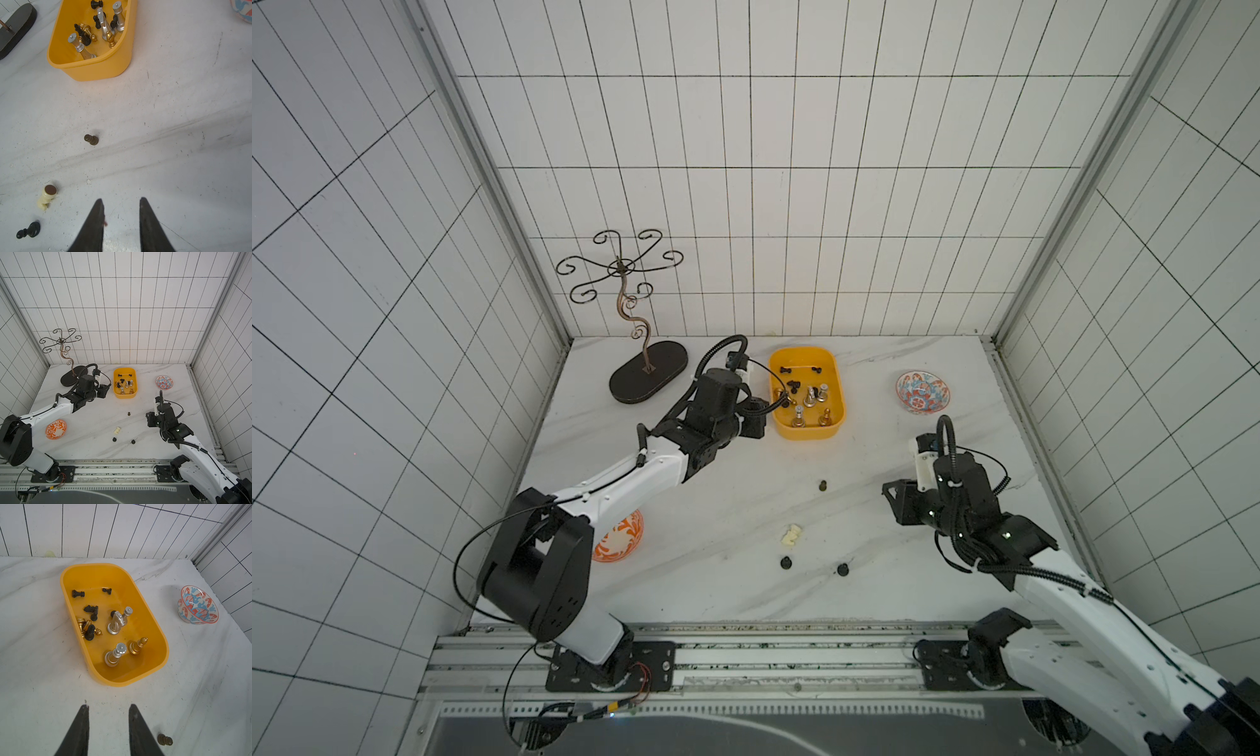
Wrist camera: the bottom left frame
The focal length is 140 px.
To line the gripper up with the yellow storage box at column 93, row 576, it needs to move 2.8 cm to the left.
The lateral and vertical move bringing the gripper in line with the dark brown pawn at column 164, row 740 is 9.9 cm to the right and 17.5 cm down.
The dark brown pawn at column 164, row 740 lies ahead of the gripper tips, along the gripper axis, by 7.3 cm.
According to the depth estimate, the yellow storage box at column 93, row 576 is 33.5 cm from the camera.
